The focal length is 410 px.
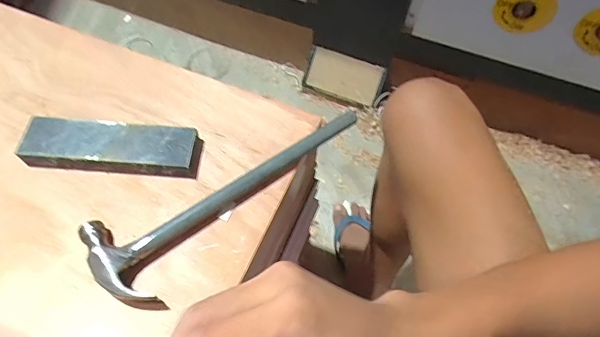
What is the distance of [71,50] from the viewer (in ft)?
1.779

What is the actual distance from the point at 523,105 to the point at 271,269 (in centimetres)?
97.7

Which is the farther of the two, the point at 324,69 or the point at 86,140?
the point at 324,69

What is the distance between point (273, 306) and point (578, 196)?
1.071 meters

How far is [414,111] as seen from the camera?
1.488 feet

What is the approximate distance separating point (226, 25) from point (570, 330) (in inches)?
43.96

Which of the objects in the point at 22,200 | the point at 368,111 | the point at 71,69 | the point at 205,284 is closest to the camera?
the point at 205,284

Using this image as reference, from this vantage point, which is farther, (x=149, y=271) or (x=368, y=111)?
(x=368, y=111)

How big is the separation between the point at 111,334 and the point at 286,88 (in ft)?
2.836

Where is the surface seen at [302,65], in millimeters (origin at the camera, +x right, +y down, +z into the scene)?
(8, -291, 1165)

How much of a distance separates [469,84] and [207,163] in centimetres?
79.0

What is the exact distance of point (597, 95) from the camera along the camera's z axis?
90.7 cm

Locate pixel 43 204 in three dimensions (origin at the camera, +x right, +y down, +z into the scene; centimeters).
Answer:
(-27.3, 3.8, 43.7)

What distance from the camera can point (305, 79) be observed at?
1118 millimetres

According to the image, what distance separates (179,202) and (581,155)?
104.2 cm

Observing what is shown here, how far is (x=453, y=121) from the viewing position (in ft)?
1.485

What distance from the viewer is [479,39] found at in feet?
2.916

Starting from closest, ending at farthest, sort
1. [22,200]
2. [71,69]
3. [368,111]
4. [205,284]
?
[205,284]
[22,200]
[71,69]
[368,111]

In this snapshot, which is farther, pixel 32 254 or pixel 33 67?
pixel 33 67

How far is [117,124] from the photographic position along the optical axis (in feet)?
1.524

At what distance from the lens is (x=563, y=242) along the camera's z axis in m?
0.946

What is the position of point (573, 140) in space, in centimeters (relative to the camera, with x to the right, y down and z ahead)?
(68.4, -6.9, 102.8)

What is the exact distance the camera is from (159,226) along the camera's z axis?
41.8 centimetres
